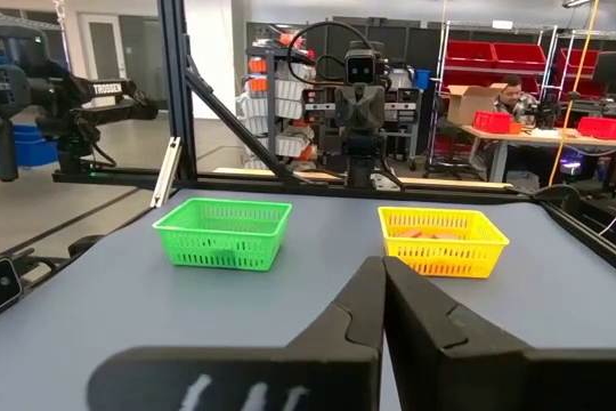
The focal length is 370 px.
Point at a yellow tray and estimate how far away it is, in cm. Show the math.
Pixel: (463, 257)
Edge pixels: (384, 240), (504, 245)
Apparent size = √((504 - 384)² + (245 - 240)²) = 120 px
Physical size ≈ 14.1 cm
Depth = focal length · physical size / apparent size = 370 · 14.1 / 120 = 43.5 cm
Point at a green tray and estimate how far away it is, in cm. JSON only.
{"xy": [220, 233], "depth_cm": 42.8}
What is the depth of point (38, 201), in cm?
271.5
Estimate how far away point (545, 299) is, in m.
0.429
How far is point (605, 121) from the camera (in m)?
2.387
